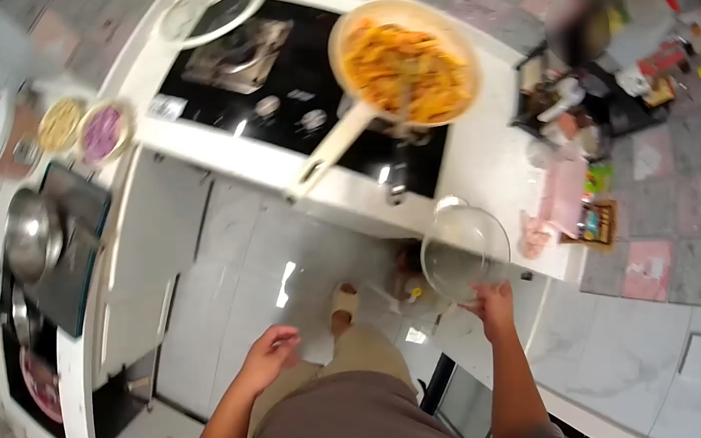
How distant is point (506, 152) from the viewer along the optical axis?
2.361 feet

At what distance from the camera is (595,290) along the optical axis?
2.022 ft

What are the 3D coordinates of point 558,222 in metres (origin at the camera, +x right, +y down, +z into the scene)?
(0.558, 0.012, 0.693)

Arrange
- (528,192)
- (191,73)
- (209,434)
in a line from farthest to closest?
(528,192) > (191,73) > (209,434)

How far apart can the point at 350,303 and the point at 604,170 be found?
1122mm

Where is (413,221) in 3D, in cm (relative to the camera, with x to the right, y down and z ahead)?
(13.5, 0.6, 65.0)

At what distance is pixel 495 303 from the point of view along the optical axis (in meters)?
0.492

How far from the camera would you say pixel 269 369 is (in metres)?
0.432

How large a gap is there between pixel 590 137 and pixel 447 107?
20.95 inches

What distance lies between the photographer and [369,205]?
653 millimetres

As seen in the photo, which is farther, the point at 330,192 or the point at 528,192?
the point at 528,192

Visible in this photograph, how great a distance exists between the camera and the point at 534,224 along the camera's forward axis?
0.709 meters

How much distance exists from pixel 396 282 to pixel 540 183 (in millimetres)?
778

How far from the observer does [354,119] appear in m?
0.505

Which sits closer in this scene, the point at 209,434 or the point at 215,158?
the point at 209,434

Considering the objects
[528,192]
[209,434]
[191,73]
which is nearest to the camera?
[209,434]

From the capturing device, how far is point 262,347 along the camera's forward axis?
0.465 meters

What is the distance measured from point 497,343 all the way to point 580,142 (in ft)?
2.056

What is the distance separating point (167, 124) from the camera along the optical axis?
61.3 centimetres

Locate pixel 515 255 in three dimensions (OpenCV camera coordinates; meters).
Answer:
(0.422, 0.095, 0.707)

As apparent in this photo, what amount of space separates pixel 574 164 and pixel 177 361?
71.68 inches

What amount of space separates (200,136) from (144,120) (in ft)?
0.577
